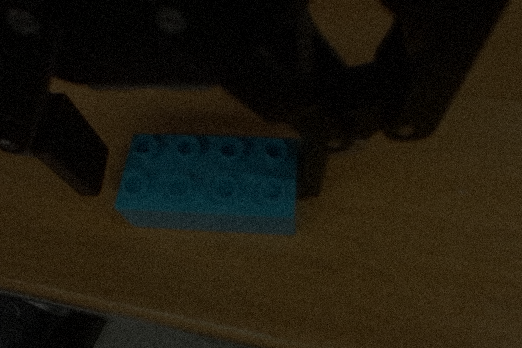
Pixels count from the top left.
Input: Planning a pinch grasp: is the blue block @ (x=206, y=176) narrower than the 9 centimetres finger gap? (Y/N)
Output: Y
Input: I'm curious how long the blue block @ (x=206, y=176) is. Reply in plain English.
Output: Best guess, 6.7 centimetres.
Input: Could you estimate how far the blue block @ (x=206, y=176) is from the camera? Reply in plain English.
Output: Maybe 15.5 centimetres.
